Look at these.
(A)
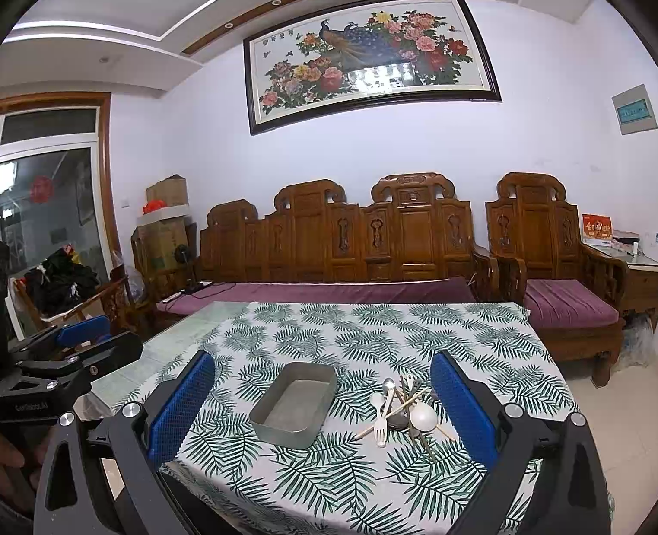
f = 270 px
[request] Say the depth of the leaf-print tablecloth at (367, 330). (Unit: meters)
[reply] 0.82 meters
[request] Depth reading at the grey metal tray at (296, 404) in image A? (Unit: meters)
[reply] 0.52 meters
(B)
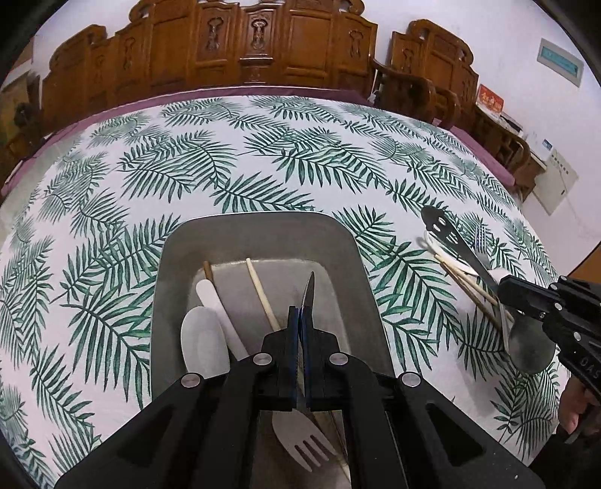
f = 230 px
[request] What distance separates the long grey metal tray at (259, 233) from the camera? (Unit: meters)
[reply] 0.16 meters
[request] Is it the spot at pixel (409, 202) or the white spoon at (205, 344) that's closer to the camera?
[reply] the white spoon at (205, 344)
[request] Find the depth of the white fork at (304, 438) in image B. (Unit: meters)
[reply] 0.12 meters
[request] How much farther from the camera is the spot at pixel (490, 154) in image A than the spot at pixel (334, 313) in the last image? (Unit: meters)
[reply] 1.16 meters
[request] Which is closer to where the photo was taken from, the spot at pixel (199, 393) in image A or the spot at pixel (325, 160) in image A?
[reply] the spot at pixel (199, 393) in image A
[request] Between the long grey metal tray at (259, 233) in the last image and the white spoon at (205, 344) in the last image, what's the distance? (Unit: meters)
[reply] 0.09 meters
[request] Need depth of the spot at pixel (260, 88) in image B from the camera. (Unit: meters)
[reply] 0.83 meters
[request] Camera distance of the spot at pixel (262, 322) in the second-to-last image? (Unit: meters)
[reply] 0.97 meters
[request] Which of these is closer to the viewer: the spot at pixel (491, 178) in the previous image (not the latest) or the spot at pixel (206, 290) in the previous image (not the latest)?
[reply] the spot at pixel (491, 178) in the previous image (not the latest)
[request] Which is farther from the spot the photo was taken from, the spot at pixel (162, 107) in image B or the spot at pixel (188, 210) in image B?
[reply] the spot at pixel (162, 107) in image B
